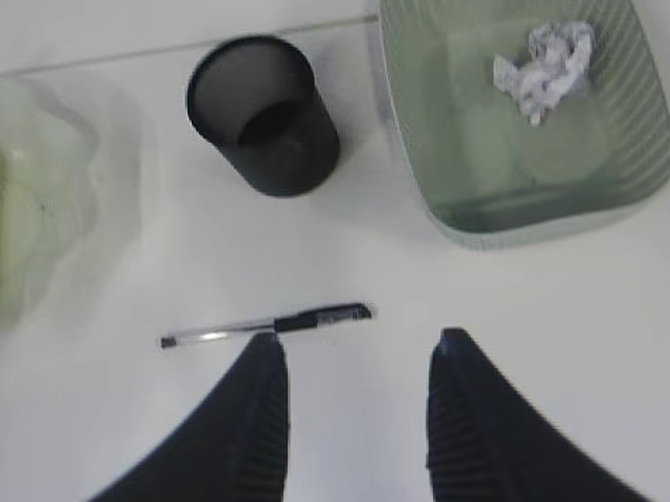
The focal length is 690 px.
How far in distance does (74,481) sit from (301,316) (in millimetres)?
192

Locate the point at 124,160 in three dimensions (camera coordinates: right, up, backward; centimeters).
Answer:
(-16.6, 7.2, -55.1)

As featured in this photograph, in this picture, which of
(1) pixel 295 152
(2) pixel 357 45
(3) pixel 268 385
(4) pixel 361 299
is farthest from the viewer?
(2) pixel 357 45

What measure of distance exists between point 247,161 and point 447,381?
356 mm

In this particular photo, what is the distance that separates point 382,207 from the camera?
19.68 inches

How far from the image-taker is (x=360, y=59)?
534 mm

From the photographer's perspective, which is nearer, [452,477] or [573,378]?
[452,477]

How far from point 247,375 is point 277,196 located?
1.372ft

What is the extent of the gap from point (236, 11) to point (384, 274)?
258 millimetres

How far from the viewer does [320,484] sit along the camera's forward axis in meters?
0.46

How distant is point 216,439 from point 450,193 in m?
0.42

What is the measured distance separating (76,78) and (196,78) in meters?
0.19

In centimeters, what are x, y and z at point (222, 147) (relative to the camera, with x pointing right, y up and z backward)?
(-7.0, 6.4, -42.8)

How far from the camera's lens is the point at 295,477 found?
1.534 ft

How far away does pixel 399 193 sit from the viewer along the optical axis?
1.640ft

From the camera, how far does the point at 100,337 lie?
1.701ft

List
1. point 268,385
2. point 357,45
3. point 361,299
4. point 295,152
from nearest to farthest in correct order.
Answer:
point 268,385, point 295,152, point 361,299, point 357,45

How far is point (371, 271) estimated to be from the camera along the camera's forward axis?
0.49 metres

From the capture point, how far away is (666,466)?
0.42 meters

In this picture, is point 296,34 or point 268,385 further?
point 296,34

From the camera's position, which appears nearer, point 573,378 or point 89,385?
point 573,378

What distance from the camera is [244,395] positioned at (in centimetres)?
9.5

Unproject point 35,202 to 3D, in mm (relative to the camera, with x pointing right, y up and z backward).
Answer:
(-234, 39, -554)
